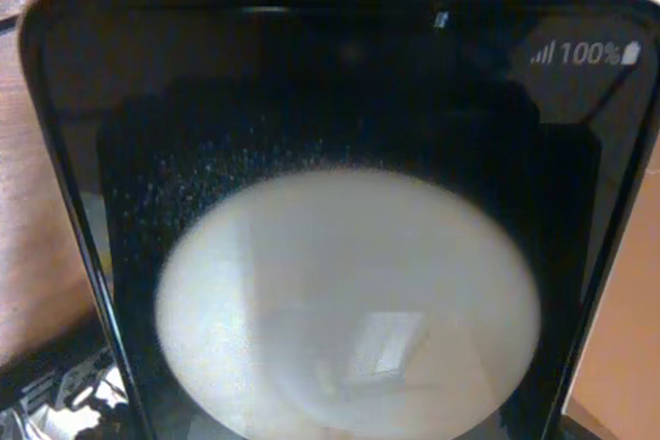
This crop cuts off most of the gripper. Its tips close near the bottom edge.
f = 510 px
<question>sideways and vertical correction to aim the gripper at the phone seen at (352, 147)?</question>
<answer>I'd say 1 millimeter to the right and 57 millimeters up.</answer>
